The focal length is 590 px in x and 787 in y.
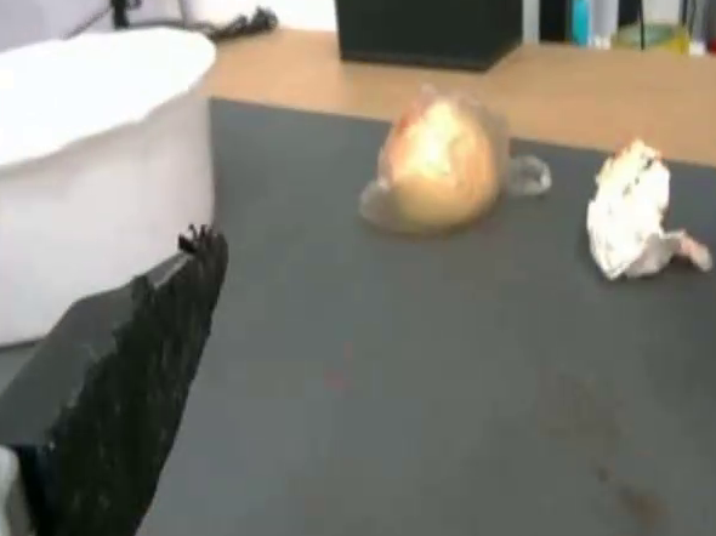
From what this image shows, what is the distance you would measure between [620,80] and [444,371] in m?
0.398

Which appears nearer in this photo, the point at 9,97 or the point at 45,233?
the point at 45,233

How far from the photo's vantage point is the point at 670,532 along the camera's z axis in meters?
0.209

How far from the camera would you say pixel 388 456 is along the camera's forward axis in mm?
260

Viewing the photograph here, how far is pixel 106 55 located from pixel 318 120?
0.187m

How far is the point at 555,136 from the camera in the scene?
48.7 centimetres

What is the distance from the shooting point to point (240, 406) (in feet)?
0.978

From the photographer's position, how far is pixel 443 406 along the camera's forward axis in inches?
10.84

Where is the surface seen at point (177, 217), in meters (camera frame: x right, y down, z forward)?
(-0.111, -0.024, 0.381)

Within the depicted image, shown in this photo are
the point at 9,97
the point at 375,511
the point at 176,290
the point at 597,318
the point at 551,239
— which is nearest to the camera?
the point at 176,290

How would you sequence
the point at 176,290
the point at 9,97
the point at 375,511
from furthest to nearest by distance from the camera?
1. the point at 9,97
2. the point at 375,511
3. the point at 176,290

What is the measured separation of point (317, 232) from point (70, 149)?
0.155 meters

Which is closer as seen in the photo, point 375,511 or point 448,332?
point 375,511

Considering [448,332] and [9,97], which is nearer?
[448,332]

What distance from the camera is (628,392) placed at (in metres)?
0.262

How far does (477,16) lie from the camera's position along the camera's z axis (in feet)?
2.070

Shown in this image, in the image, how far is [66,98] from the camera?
1.608 feet

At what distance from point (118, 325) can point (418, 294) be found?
261 mm

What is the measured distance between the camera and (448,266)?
0.359 metres

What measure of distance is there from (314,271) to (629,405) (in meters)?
0.196

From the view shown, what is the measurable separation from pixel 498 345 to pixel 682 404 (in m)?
0.089

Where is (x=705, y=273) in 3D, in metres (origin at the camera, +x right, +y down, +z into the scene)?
(0.195, 0.002, 0.315)

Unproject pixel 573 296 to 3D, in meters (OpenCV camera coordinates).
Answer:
(0.119, 0.012, 0.319)
